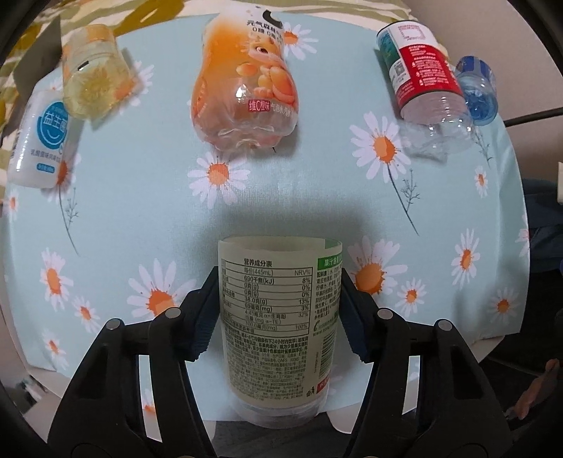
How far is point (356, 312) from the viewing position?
0.252 feet

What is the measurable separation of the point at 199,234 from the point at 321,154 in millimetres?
100

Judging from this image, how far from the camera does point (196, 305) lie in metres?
0.079

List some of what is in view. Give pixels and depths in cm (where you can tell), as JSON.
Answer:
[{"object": "yellow cup", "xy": [93, 70]}, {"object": "daisy cloth", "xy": [141, 218], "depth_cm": 12.9}, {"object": "orange cup", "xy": [246, 85], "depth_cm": 8.6}, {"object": "blue cup", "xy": [479, 90]}, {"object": "white cup", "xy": [39, 141]}, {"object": "green cup", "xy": [280, 317], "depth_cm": 7.4}]

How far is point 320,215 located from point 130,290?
150mm

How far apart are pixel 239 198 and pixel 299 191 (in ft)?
0.131

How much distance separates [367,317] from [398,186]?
0.121 metres

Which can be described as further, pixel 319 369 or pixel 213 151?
pixel 213 151

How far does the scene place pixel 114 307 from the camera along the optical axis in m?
0.122

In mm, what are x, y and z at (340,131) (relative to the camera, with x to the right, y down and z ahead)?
(45, -63, 150)

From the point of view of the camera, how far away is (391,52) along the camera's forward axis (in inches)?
5.19

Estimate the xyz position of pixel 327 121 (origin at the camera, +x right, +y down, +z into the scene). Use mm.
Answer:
(35, -70, 149)

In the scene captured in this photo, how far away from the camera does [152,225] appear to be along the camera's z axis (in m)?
0.130

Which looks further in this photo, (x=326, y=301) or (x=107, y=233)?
(x=107, y=233)

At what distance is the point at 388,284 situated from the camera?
151 millimetres

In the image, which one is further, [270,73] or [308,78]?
[308,78]

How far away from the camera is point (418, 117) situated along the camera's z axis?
0.436 feet

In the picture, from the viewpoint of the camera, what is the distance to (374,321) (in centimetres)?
7.1
